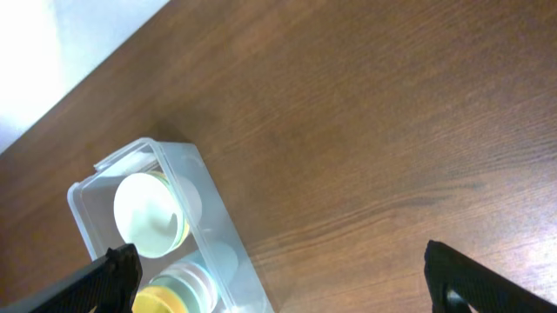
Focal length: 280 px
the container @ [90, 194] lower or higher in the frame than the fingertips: Higher
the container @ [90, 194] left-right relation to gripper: Left
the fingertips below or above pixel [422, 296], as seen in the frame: Above
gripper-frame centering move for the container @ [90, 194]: 282 millimeters to the left, then 157 millimeters down
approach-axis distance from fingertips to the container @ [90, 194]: 285 millimeters
